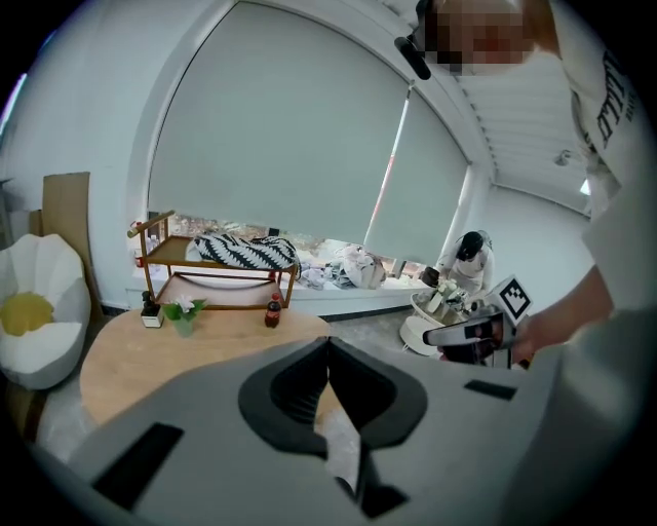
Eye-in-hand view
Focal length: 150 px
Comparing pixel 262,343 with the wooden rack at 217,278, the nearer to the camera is pixel 262,343.
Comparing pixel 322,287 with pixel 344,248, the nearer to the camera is pixel 322,287.
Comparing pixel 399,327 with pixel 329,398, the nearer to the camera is pixel 329,398.
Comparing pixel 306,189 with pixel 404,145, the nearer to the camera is pixel 306,189.
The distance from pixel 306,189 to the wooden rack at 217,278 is 85 centimetres.
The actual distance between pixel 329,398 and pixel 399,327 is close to 155 centimetres.
